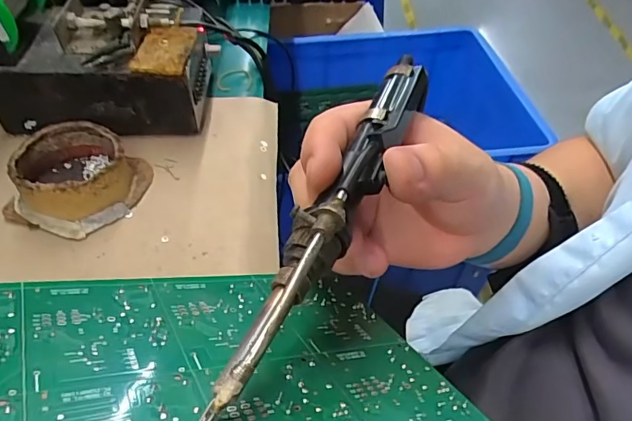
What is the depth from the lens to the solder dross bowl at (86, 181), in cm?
39.0
